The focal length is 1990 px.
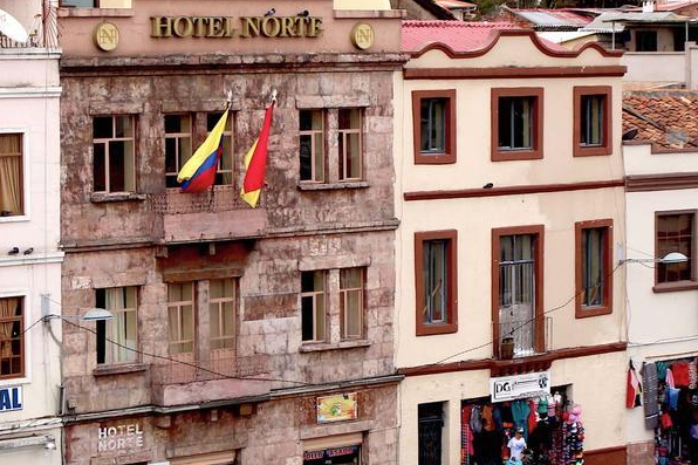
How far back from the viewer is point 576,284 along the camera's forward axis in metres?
48.3

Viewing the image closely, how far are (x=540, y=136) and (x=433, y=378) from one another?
6391 millimetres

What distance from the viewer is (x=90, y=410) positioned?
40.5 m

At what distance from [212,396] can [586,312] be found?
1104 centimetres

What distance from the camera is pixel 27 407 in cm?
3966

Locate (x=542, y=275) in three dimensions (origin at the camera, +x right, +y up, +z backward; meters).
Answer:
(4.61, -1.03, -47.42)

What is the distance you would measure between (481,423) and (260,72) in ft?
33.7

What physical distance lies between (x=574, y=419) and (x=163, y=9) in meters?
14.7

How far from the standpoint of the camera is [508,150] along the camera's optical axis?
154ft

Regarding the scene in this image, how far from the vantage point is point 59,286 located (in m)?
40.1

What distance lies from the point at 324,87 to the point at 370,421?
755 cm

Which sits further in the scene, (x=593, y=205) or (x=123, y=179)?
(x=593, y=205)

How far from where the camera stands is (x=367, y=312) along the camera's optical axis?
44.7m

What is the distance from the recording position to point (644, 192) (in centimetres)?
4954

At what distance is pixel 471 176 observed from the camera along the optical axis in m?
46.2

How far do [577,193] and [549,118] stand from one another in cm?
204

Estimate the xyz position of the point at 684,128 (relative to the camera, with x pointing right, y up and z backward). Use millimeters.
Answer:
(8626, 2679, -51152)

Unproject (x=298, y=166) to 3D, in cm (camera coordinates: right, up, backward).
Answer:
(-111, 142, -4327)

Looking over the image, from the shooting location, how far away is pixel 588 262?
48.8m

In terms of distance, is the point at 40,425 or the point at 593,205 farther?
the point at 593,205
